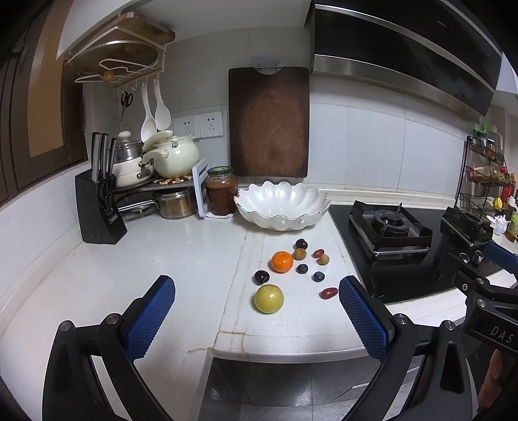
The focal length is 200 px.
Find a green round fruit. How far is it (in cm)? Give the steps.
Pixel: (268, 299)
Edge pixels: (253, 299), (283, 299)
Span in pixels = 283 − 253 = 30 px
Actual span ≈ 4.7 cm
Distance from the camera = focal length × actual span / span in pixels = 200 × 4.7 / 30 = 31.3 cm
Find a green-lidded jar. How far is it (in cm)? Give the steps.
Pixel: (222, 181)
Edge pixels: (207, 191), (237, 191)
Span in pixels = 237 − 207 = 30 px
Actual span ≈ 9.4 cm
Distance from the camera = focal length × actual span / span in pixels = 200 × 9.4 / 30 = 62.7 cm
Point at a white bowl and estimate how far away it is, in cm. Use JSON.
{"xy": [283, 206], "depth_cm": 66.8}
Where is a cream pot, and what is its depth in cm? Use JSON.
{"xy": [175, 155], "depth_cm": 55.3}
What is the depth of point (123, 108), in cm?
52.3
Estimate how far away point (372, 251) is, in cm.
41.5
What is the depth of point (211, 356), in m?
0.25
